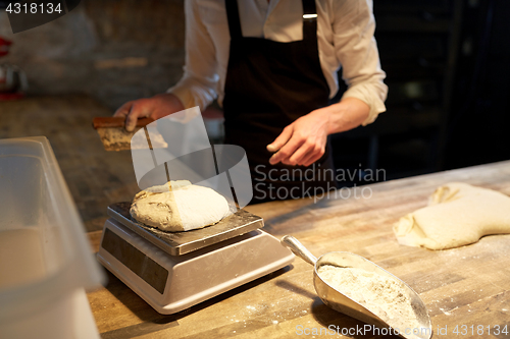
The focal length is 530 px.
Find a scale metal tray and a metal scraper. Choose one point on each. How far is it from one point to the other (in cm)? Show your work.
Scale metal tray: pixel (189, 236), depth ≈ 88.1 cm
Metal scraper: pixel (120, 134), depth ≈ 113.1 cm
Difference in the image plane ≈ 25.7 cm
Depth difference = 113.1 - 88.1 = 25.0 cm
Total distance = sqrt(difference in the image plane^2 + depth difference^2) = sqrt(25.7^2 + 25.0^2) = 35.9 cm
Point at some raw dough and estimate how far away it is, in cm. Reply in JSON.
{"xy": [179, 207], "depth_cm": 90.5}
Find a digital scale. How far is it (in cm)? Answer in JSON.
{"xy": [187, 258], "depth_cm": 88.0}
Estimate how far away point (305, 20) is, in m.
1.383
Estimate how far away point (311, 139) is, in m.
1.140
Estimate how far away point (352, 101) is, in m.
1.378
